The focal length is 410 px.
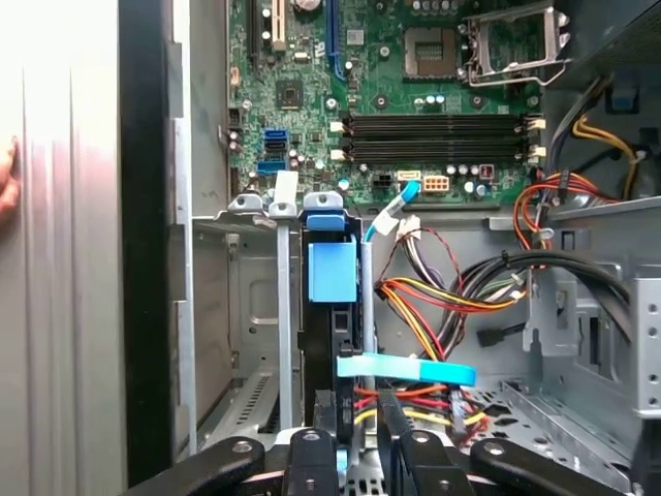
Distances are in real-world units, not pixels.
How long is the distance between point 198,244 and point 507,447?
0.208 m

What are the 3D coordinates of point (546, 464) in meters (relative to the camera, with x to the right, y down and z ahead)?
(0.053, 0.051, 0.098)

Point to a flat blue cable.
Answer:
[407,369]

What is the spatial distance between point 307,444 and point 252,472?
17 millimetres

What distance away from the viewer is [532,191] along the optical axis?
11.75 inches

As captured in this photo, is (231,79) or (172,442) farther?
(231,79)

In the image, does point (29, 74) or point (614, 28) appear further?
point (29, 74)

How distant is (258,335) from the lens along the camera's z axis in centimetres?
33.7

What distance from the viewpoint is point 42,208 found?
342mm

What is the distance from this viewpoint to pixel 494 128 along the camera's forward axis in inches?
12.38

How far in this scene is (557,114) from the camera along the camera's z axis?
0.327 meters

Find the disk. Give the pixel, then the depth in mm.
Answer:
[333,274], 181 mm

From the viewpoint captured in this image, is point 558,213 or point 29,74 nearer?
point 558,213

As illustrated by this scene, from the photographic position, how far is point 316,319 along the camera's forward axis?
0.184 meters

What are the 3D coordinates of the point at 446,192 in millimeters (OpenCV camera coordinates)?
(91, -48, 321)

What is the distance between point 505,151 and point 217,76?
8.88 inches

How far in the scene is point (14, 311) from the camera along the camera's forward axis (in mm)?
342

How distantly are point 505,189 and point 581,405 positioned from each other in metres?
0.164

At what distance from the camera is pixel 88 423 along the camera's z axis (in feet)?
1.130
